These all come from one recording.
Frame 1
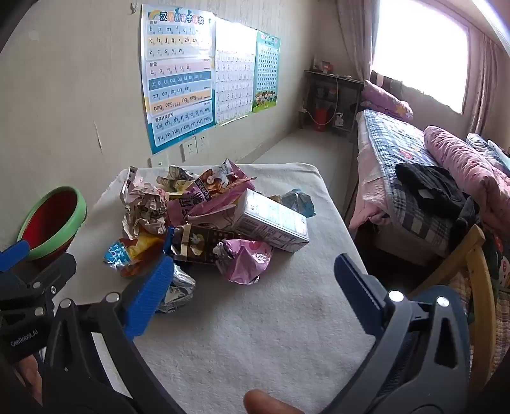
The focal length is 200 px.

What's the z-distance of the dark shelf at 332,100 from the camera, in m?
Roughly 2.014 meters from the viewpoint.
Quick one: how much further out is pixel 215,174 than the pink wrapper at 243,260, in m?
Around 0.101 meters, I think.
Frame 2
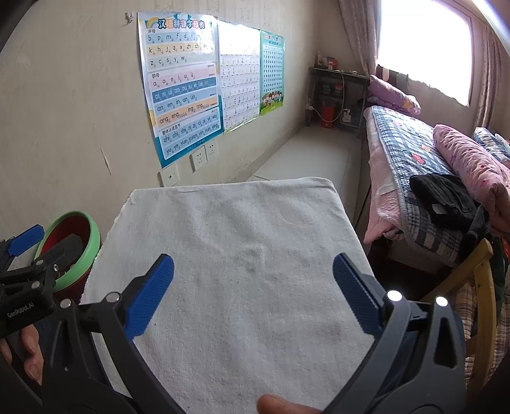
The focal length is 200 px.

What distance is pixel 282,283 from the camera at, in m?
Roughly 0.288 meters.
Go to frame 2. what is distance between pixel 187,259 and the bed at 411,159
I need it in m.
Estimated: 0.771 meters.
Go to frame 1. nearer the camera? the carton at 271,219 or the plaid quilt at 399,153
The carton is in front.
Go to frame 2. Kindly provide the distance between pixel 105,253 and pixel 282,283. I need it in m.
0.356 meters or so.
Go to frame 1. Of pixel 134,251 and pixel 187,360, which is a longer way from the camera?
Pixel 134,251 lies farther out.
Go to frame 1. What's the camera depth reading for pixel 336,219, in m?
It's about 0.358 meters away.
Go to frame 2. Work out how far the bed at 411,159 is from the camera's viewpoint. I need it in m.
The depth is 0.536 meters.
